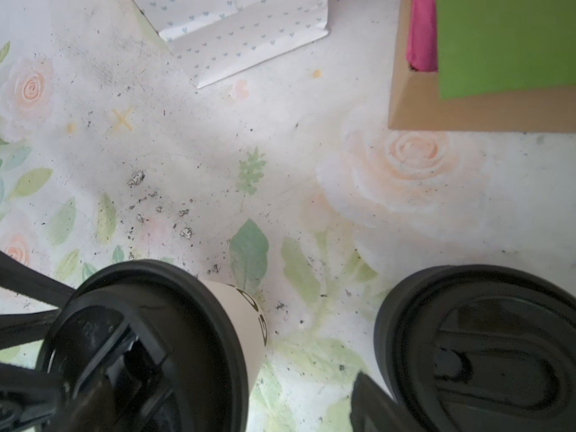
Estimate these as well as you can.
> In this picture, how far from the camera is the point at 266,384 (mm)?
196 mm
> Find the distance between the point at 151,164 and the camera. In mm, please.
238 mm
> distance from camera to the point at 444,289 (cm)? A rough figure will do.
15 cm
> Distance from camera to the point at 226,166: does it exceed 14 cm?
yes
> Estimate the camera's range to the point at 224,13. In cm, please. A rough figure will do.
18 cm
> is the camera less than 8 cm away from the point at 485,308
no
